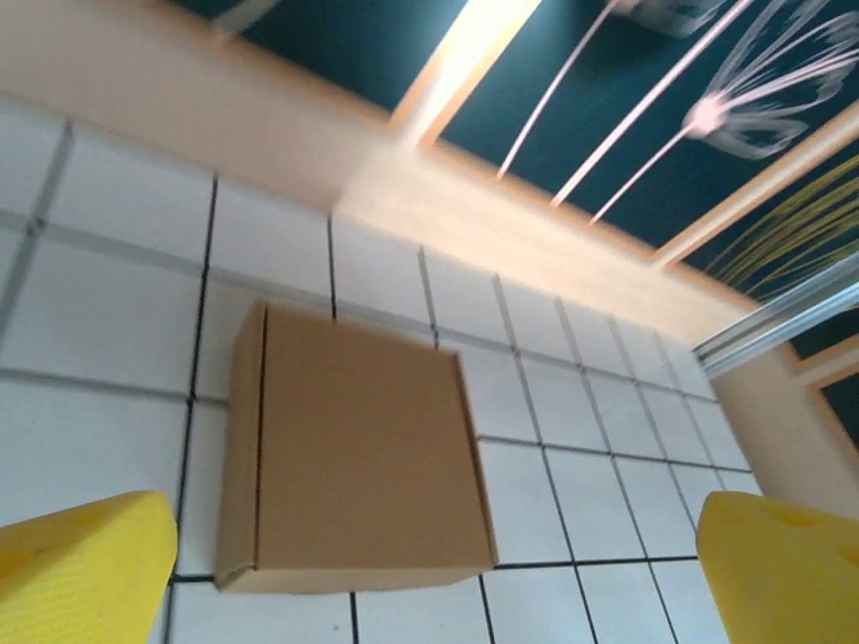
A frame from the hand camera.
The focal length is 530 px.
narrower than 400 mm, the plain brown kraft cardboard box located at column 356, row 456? Yes
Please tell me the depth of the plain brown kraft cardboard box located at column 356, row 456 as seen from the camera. Depth: 0.299 m.
